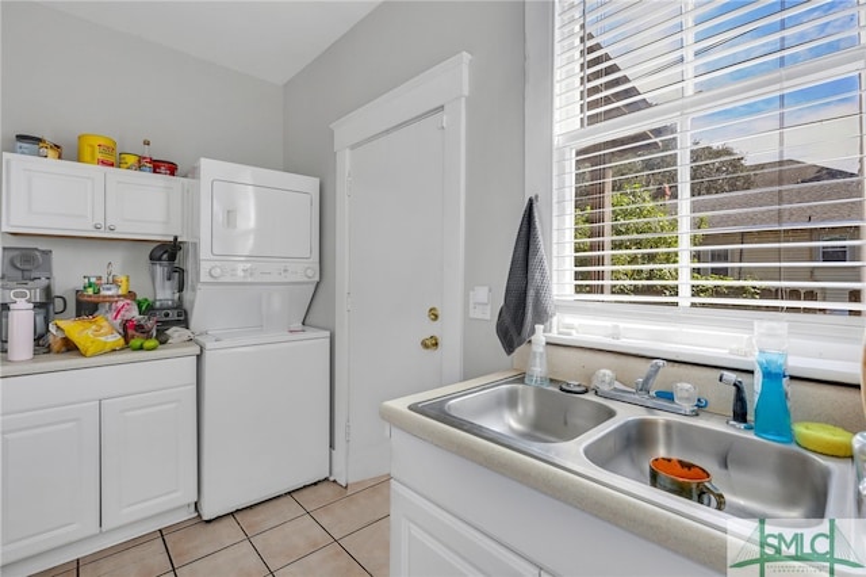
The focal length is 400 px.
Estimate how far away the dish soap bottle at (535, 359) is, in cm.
135.3
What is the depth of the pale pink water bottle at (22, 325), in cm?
177.9
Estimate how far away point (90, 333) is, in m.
1.93
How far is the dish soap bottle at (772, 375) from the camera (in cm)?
90.6
